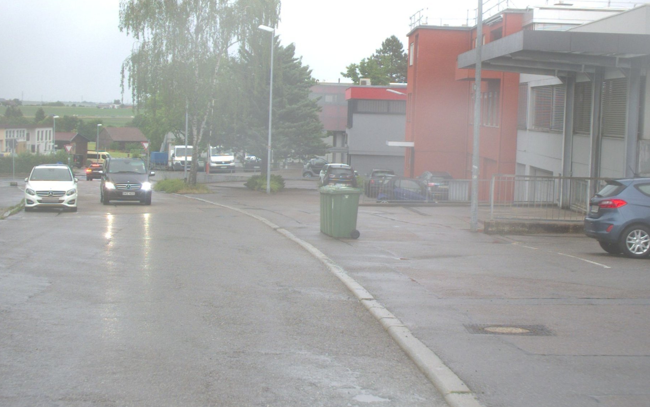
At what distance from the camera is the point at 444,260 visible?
19.8 metres

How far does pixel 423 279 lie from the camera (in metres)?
16.6

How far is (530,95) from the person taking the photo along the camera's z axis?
57.3m

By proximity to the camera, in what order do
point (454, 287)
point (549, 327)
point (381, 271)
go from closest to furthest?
point (549, 327)
point (454, 287)
point (381, 271)

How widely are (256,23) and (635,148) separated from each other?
30.1 m

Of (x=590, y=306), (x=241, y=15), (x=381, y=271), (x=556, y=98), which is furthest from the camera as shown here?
(x=241, y=15)

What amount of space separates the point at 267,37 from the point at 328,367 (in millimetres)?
55381

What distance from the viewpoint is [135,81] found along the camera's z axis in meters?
66.5

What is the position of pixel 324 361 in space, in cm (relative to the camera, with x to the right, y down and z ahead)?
(0, 128, 1009)

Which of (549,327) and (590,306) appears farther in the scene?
(590,306)

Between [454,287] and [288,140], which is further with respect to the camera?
[288,140]

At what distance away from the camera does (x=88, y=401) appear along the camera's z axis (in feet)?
26.9

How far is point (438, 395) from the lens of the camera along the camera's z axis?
8610 mm

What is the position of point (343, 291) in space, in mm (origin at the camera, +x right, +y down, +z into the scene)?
(230, 1090, 15360)

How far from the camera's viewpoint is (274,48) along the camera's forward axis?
64.3m

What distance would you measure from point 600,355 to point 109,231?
20307 mm

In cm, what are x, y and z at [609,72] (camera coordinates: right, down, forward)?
(928, -426, 4024)

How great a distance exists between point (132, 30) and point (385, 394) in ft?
191

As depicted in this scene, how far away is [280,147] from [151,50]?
8870mm

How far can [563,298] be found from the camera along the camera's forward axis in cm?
1473

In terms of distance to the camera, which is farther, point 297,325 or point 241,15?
point 241,15

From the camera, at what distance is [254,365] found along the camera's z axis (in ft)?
32.1

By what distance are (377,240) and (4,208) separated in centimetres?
1887
